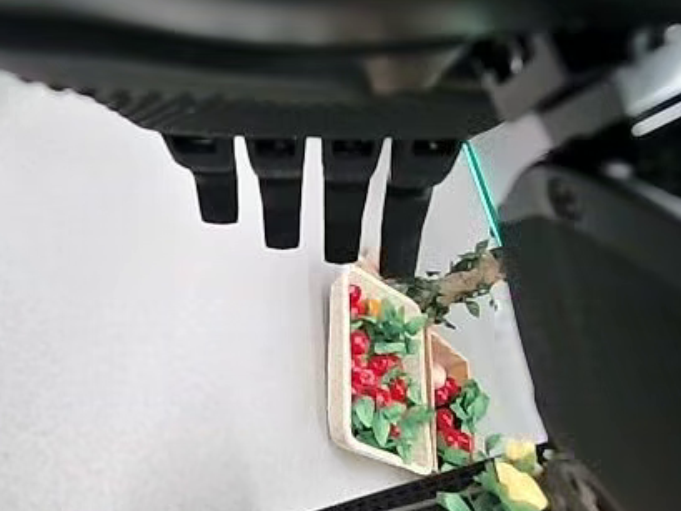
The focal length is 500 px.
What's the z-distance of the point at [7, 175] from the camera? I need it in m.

0.686 metres.

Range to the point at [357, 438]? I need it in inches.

38.1 inches.

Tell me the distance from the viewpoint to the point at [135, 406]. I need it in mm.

678 millimetres.

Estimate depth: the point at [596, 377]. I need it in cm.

6.9 centimetres.

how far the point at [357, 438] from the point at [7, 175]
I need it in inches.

29.1 inches.

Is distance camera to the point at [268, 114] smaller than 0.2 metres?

Yep.

